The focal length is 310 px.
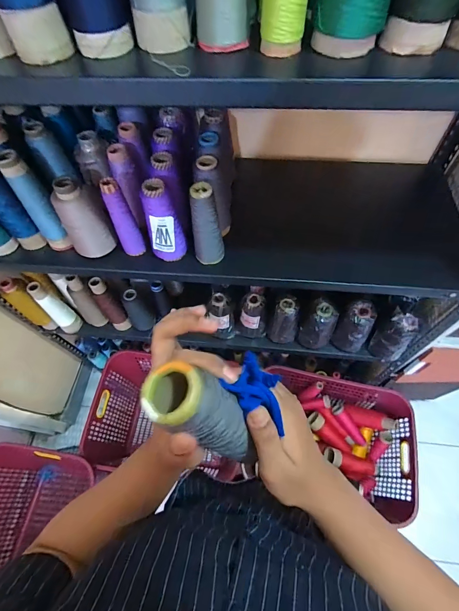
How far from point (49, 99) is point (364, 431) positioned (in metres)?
1.337

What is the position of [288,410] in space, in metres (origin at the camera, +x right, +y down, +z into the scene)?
(0.050, 0.090, 0.262)

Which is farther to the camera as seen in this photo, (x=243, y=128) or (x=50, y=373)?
(x=50, y=373)

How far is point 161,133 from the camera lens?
0.603 m

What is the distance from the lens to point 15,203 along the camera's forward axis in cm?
61.7

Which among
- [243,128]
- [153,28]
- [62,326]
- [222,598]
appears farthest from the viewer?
[62,326]

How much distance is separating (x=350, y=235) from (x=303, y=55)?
2.373ft

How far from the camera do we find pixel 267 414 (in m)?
0.233

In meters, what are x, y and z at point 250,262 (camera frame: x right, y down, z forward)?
(0.071, -0.147, 1.039)

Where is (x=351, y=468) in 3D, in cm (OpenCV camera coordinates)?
(43.9, 58.6, 109.7)

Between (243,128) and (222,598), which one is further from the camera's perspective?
(243,128)

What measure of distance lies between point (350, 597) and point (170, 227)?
0.554 metres

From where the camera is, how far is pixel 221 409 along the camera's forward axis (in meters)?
0.203

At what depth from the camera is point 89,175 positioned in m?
0.646

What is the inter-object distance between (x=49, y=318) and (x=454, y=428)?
1.657 m

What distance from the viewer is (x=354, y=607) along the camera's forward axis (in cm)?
22.6

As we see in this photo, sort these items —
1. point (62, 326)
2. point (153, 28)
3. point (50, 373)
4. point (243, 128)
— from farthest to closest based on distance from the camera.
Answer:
point (50, 373) > point (62, 326) > point (243, 128) > point (153, 28)

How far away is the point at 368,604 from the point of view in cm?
24.0

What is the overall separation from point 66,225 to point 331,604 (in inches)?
25.80

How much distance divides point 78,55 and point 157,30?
0.332ft

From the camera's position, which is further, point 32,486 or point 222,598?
point 32,486

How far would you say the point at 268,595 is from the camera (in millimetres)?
223

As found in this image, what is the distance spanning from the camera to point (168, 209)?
56.0 centimetres
